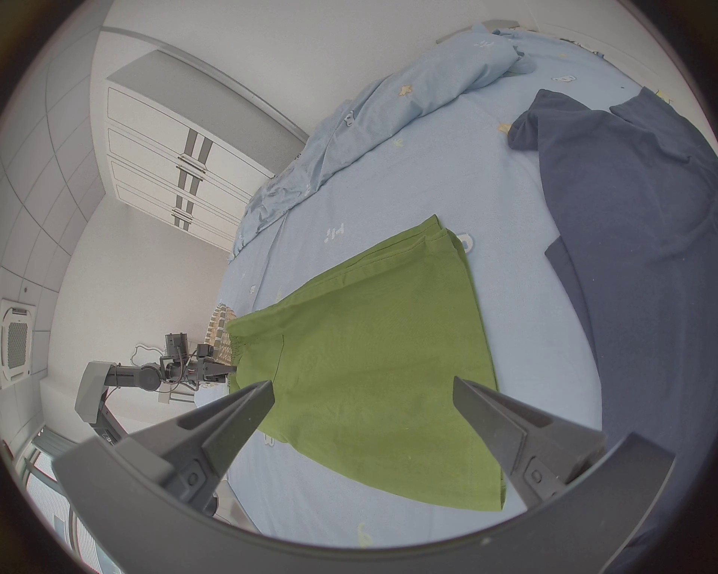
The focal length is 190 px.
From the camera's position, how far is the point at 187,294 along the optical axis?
84.27 inches

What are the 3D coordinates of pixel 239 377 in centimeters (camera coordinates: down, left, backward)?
(18.0, 23.9, -33.4)

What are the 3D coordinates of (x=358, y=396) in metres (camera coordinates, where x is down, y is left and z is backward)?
(0.111, -0.001, -0.183)

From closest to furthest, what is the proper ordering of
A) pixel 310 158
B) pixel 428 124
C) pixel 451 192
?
pixel 451 192
pixel 428 124
pixel 310 158

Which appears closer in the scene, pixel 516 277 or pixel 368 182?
pixel 516 277

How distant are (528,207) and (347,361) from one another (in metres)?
0.257

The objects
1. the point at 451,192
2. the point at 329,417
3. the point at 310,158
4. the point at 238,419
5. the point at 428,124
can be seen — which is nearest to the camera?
the point at 238,419

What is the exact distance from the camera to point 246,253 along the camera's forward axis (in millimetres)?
875

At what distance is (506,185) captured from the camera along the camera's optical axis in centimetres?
16.7

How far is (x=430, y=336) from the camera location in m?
0.172

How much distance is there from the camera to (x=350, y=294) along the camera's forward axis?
24.9 centimetres

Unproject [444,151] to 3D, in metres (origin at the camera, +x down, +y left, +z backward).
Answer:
(-0.211, -0.134, -0.247)

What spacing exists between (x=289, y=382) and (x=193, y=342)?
3.359 meters

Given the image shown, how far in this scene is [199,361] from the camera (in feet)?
1.146

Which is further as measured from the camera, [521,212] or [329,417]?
[329,417]

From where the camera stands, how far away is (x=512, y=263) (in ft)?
0.484

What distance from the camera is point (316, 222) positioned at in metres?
0.439

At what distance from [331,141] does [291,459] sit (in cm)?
71.1

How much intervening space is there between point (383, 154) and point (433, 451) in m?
0.479

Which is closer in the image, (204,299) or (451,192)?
(451,192)

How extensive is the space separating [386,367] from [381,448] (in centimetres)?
7.8

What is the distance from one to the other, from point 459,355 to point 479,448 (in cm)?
7.7

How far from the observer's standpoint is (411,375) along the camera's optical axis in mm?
167
